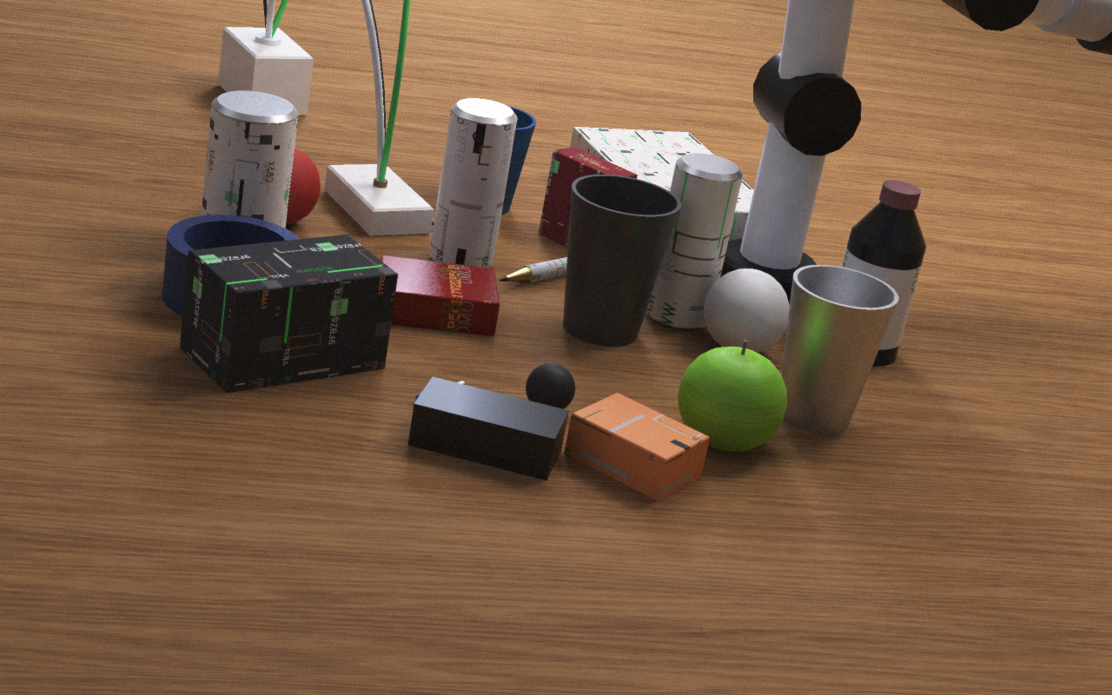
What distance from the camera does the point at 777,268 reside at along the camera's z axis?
1529 mm

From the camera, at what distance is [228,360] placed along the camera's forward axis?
4.043 ft

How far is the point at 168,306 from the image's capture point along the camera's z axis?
1.348 metres

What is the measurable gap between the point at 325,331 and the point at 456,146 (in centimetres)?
25.1

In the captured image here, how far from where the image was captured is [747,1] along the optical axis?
8.304 feet

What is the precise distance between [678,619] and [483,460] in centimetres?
19.6

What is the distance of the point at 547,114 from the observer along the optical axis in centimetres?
192.1

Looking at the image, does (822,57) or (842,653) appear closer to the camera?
(842,653)

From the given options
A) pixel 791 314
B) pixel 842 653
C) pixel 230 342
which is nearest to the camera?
pixel 842 653

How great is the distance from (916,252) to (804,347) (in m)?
0.174

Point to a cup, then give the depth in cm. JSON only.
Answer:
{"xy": [831, 343], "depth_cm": 130.2}

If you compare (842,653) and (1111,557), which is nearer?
(842,653)

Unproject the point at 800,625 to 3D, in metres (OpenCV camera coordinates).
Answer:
(0.146, 0.166, 1.099)

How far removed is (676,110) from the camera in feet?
6.591

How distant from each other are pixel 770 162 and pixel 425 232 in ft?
0.967

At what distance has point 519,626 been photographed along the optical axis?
1048 millimetres

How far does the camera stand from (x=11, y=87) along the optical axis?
5.642ft

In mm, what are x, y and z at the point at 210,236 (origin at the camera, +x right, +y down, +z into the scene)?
(-260, -83, 1389)
